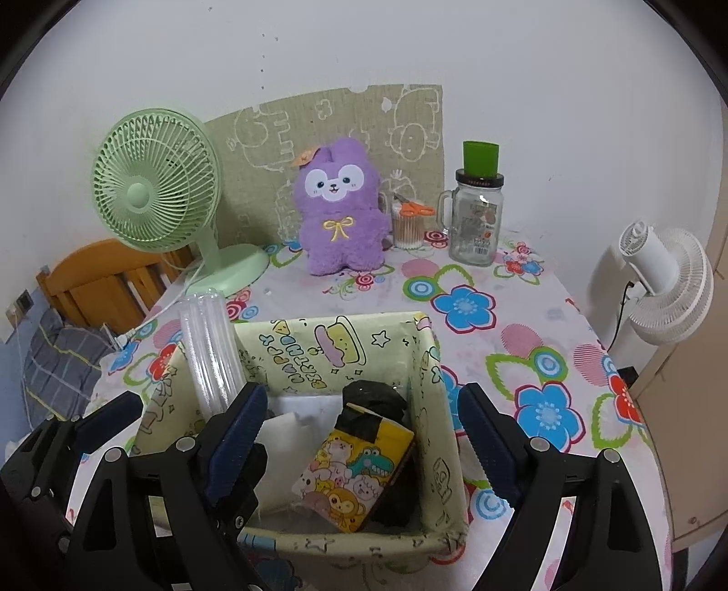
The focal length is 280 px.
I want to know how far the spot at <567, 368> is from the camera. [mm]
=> Estimated at 241 mm.
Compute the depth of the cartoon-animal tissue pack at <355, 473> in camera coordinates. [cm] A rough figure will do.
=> Roughly 15 cm from the viewpoint.
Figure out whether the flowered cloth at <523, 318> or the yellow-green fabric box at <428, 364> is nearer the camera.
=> Closer: the yellow-green fabric box
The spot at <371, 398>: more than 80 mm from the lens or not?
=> Yep
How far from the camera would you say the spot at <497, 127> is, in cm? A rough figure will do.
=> Around 38 cm.
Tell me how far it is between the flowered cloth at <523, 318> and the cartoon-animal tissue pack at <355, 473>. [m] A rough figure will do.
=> Approximately 0.27 m.
